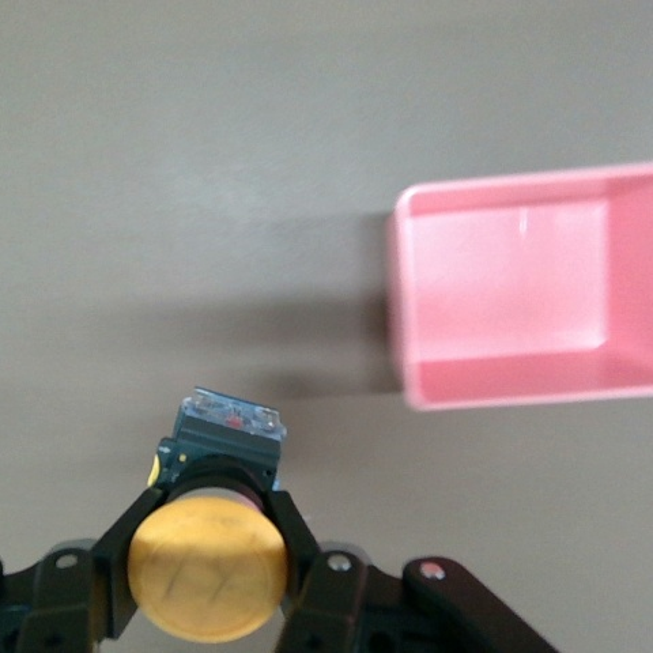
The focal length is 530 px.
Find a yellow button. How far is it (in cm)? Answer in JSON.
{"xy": [206, 557], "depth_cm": 12.0}
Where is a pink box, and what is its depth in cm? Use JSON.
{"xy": [539, 285], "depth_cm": 31.7}
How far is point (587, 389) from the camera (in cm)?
26.1
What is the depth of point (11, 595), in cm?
10.6
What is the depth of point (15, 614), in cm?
10.4
